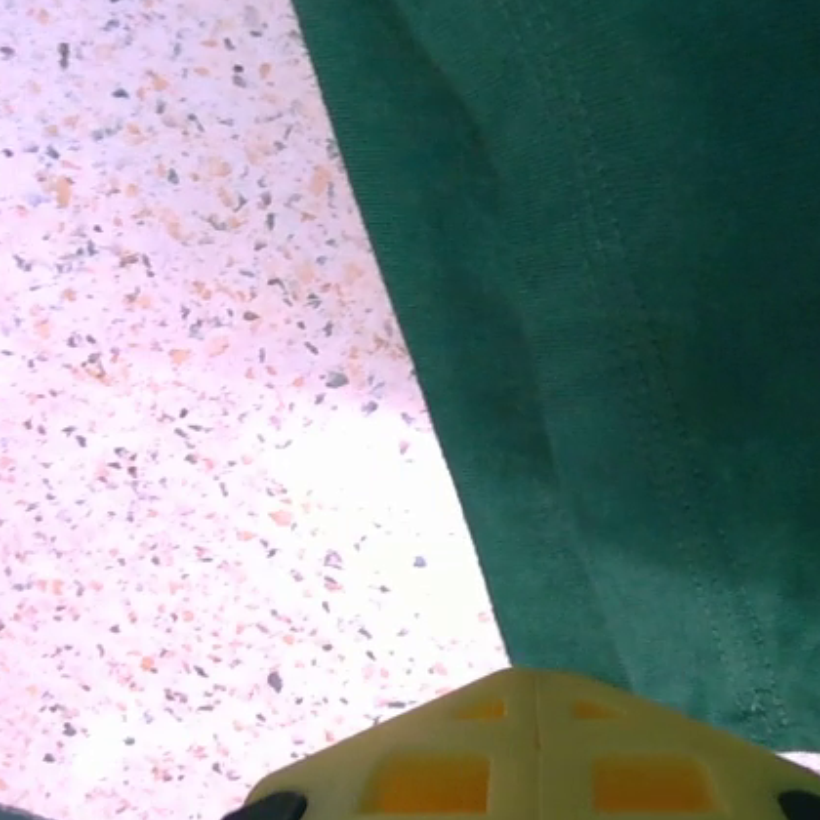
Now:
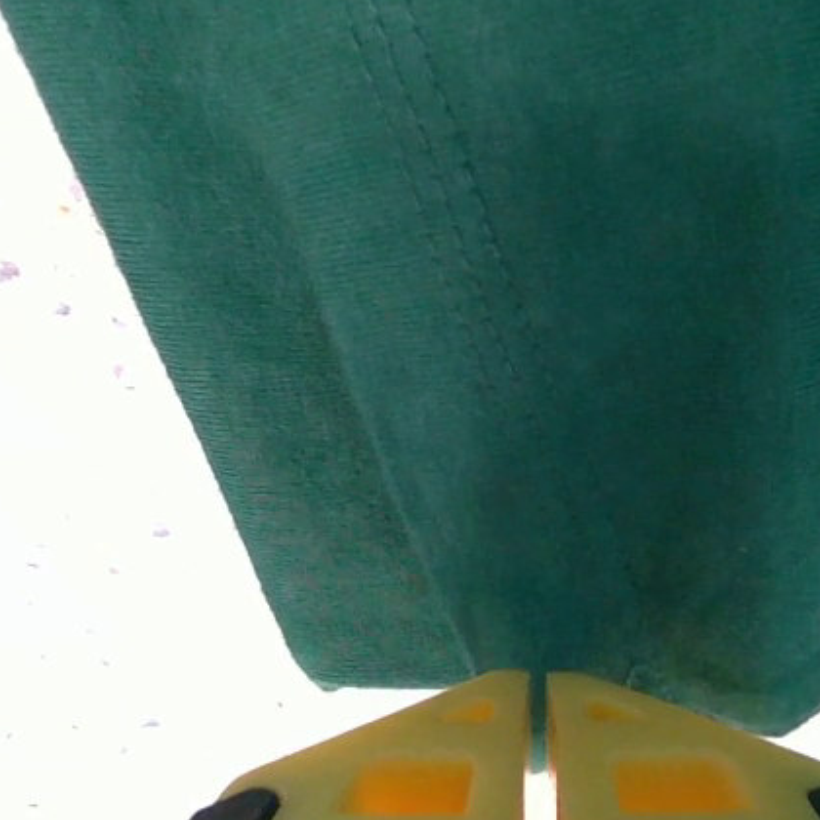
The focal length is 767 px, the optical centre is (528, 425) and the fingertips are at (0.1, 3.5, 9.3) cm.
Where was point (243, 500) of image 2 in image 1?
[485, 546]
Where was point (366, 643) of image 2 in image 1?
[565, 656]
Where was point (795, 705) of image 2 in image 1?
out of view
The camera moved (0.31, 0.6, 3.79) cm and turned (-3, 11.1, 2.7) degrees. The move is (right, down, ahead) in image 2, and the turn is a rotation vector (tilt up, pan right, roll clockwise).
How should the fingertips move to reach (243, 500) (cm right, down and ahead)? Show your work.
In image 1: (485, 546)
Lens distortion: small
With the camera's turn undone = (485, 546) rotated by (3, -11.1, -2.7) degrees = (338, 513)
Shift in x = 338 - 243 = 95 px
Pixels from centre = 338 - 528 = -190 px
Depth = (focal length * move right - pixels from centre * move ahead) / shift = (767 * 0.31 - (-190) * 3.79) / 95 = (237.77 - (-720.1)) / 95 = 957.87 / 95 = 10.1 cm
Right of the camera = (x - centre x) * depth / focal length = (243 - 528) * 10.1 / 767 = -3.8 cm
Down from the camera = (y - centre y) * depth / focal length = (500 - 425) * 10.1 / 767 = 1.0 cm
From the fingertips = (right, down, depth) - fingertips = (-3.8, 1.0, 10.1) - (0.1, 3.5, 9.3) = (-3.9, -2.5, 0.8) cm
Between the fingers? no
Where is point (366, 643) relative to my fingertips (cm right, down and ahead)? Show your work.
In image 1: (565, 656)
Lens distortion: small
With the camera's turn undone = (565, 656) rotated by (3, -11.1, -2.7) degrees = (426, 616)
Shift in x = 426 - 366 = 60 px
Pixels from centre = 426 - 528 = -102 px
Depth = (focal length * move right - pixels from centre * move ahead) / shift = (767 * 0.31 - (-102) * 3.79) / 60 = (237.77 - (-386.58)) / 60 = 624.35 / 60 = 10.4 cm
Right of the camera = (x - centre x) * depth / focal length = (366 - 528) * 10.4 / 767 = -2.2 cm
Down from the camera = (y - centre y) * depth / focal length = (643 - 425) * 10.4 / 767 = 3.0 cm
From the fingertips = (right, down, depth) - fingertips = (-2.2, 3.0, 10.4) - (0.1, 3.5, 9.3) = (-2.3, -0.5, 1.1) cm
Between the fingers? maybe
